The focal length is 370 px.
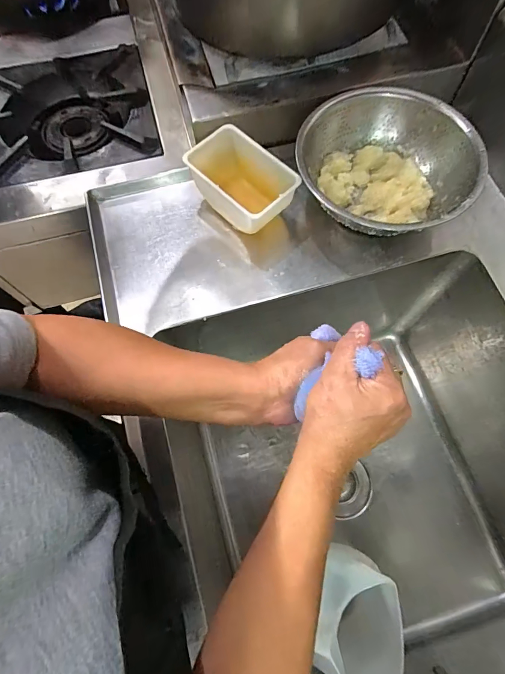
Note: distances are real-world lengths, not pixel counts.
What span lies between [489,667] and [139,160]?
0.898 meters

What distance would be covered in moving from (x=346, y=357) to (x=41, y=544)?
21.4 centimetres

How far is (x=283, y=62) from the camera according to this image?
55.4 cm

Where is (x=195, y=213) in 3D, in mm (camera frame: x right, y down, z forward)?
(-85, -182, 539)

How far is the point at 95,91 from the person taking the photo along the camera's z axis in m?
0.729

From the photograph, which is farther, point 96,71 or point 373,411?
point 96,71

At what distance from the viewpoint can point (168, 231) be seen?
0.528 metres

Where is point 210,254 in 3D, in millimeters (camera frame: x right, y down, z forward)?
(-60, -117, 515)

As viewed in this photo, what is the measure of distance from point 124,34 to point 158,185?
0.440 metres

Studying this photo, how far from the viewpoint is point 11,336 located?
26.4 cm

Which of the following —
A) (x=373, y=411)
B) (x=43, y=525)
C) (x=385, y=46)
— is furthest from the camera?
(x=385, y=46)

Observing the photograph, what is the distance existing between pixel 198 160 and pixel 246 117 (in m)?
0.096

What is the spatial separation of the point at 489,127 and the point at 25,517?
720mm

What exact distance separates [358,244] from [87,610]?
1.649 feet

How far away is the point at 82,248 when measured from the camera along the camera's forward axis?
654 mm

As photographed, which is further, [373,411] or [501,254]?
[501,254]

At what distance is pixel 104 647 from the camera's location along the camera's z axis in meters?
0.163

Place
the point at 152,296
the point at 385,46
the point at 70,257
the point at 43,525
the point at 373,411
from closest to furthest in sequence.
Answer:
the point at 43,525, the point at 373,411, the point at 152,296, the point at 385,46, the point at 70,257

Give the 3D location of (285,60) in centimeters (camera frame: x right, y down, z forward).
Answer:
(5.0, -41.8, 55.2)

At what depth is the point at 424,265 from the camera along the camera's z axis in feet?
1.689

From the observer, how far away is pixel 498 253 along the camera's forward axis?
0.509 m

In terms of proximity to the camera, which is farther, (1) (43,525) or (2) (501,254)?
(2) (501,254)

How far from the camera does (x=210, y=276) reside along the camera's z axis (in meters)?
0.503
